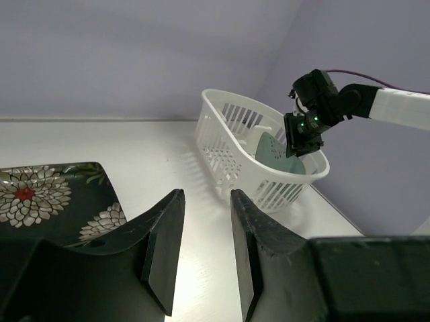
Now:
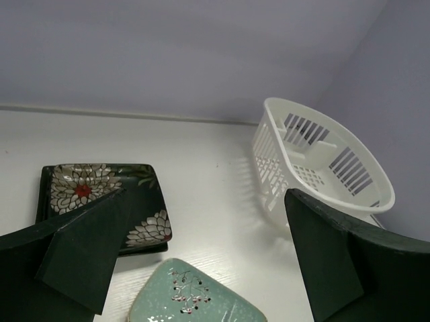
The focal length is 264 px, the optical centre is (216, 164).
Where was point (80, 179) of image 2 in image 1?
[20, 183]
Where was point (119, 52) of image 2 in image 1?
[47, 54]
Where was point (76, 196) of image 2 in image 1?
[18, 200]
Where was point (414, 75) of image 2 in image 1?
[325, 60]
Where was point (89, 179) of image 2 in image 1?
[30, 182]
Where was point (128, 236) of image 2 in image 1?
[81, 232]
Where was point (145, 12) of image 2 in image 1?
[70, 11]
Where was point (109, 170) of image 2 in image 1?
[53, 170]
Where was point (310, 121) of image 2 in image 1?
[245, 108]
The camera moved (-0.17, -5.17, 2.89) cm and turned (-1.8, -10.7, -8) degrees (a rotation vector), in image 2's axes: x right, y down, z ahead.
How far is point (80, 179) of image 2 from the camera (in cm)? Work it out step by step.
In image 1: (20, 183)
Lens distortion: small
Corrected for the turn = (20, 183) rotated by (1.8, 10.7, 8) degrees = (88, 152)
Disparity in y = 152 - 179 = -27 px
Pixels from centre = 152 - 164 = -12 px
Depth = (focal length * move down - pixels from centre * move ahead) / disparity = (264 * (-5.17) - (-12) * 2.89) / (-27) = (-1364.88 - (-34.68)) / (-27) = -1330.2 / (-27) = 49.3 cm
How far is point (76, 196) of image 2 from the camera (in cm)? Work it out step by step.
In image 1: (18, 200)
Lens distortion: small
Corrected for the turn = (18, 200) rotated by (1.8, 10.7, 8) degrees = (84, 167)
Disparity in y = 167 - 196 = -29 px
Pixels from centre = 167 - 164 = 3 px
Depth = (focal length * move down - pixels from centre * move ahead) / disparity = (264 * (-5.17) - 3 * 2.89) / (-29) = (-1364.88 - 8.67) / (-29) = -1373.55 / (-29) = 47.4 cm
